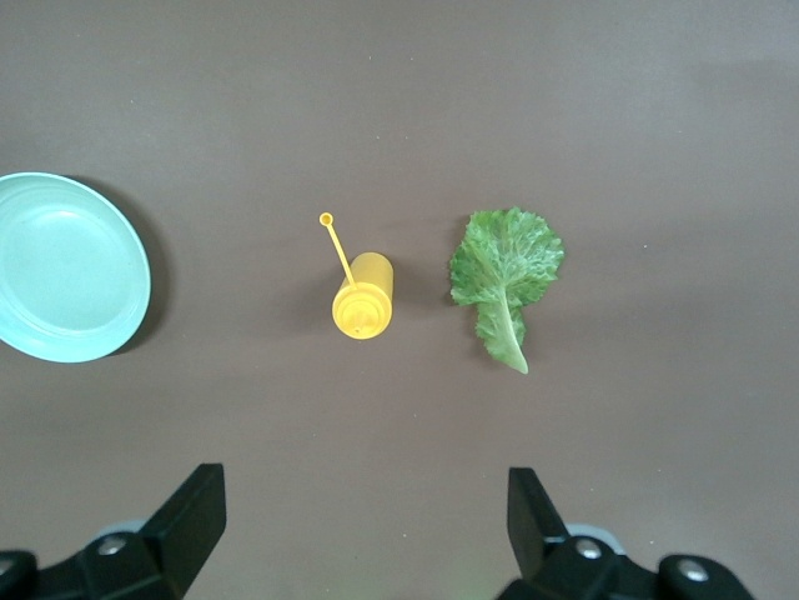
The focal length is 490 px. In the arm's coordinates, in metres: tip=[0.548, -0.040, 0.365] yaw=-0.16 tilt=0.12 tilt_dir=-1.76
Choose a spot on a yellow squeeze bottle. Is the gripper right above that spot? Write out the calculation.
Yellow squeeze bottle: pixel (362, 303)
Where the gripper would land: (386, 311)
Gap right in the image ≈ -0.017 m
Gap up in the image ≈ 0.007 m
Image right, in the arm's axes = (cos(yaw), sin(yaw)) = (cos(-0.16), sin(-0.16)) = (0.987, -0.159)
Image up, in the arm's axes = (-sin(yaw), cos(yaw)) = (0.159, 0.987)
Move = gap right * image right + gap up * image up = -0.017 * (0.987, -0.159) + 0.007 * (0.159, 0.987) = (-0.016, 0.010) m
Target = tip + move = (0.548, -0.040) + (-0.016, 0.010) = (0.532, -0.030) m
Distance to move = sqrt((-0.016)^2 + 0.010^2) = 0.019 m
Lined up (within 0.02 m)? 0.019 < 0.02, so yes
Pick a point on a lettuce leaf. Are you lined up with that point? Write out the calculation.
Lettuce leaf: pixel (508, 255)
Where the gripper would land: (386, 311)
Gap right in the image ≈ 0.124 m
Gap up in the image ≈ 0.023 m
Image right, in the arm's axes = (cos(yaw), sin(yaw)) = (cos(-0.16), sin(-0.16)) = (0.987, -0.159)
Image up, in the arm's axes = (-sin(yaw), cos(yaw)) = (0.159, 0.987)
Move = gap right * image right + gap up * image up = 0.124 * (0.987, -0.159) + 0.023 * (0.159, 0.987) = (0.126, 0.003) m
Target = tip + move = (0.548, -0.040) + (0.126, 0.003) = (0.674, -0.037) m
Distance to move = sqrt(0.126^2 + 0.003^2) = 0.126 m
Lined up (within 0.02 m)? 0.126 >= 0.02, so no
